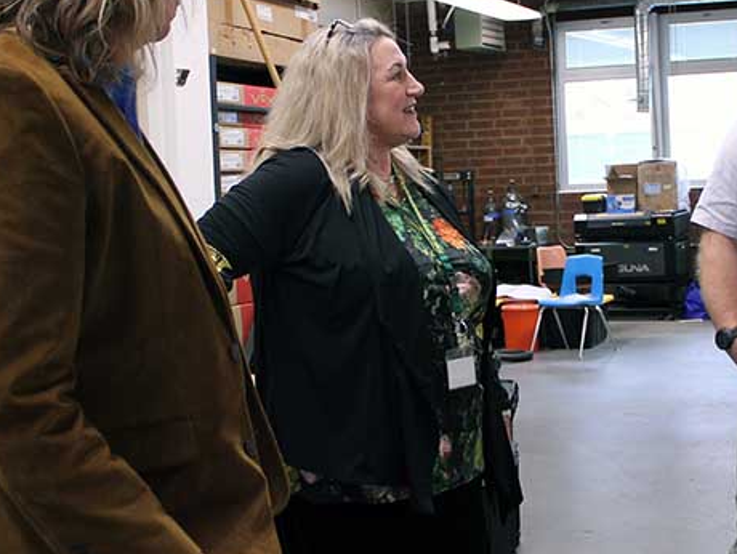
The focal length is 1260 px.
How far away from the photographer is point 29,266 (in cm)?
110

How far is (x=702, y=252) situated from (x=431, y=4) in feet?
32.0

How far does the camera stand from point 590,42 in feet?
42.2

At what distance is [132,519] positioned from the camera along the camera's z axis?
1.14 metres

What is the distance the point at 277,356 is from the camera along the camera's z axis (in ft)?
7.04

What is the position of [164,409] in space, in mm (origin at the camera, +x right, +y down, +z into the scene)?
(-191, 125, 1210)

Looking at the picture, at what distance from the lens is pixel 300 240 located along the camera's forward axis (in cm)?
214

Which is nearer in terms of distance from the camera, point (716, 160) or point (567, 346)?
point (716, 160)

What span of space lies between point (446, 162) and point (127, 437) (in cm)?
1205

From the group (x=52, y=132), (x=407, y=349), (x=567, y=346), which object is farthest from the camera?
(x=567, y=346)

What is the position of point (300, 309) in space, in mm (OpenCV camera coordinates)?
(-113, 55, 2134)

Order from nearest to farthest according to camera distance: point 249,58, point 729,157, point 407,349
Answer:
point 407,349 < point 729,157 < point 249,58

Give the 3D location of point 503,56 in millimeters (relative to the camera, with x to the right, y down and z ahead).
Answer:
(1387, -2257, 12843)

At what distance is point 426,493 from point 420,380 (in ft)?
0.62

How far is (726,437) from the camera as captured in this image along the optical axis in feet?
19.4

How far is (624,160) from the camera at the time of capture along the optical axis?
12773mm

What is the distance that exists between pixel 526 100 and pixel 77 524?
39.4 feet

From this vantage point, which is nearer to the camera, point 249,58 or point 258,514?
point 258,514

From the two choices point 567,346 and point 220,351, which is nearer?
point 220,351

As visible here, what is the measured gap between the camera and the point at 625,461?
5.57 meters

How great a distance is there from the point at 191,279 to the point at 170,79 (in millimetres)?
3009

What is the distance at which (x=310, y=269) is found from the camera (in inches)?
83.6

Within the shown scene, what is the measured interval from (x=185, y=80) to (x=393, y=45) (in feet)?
6.70
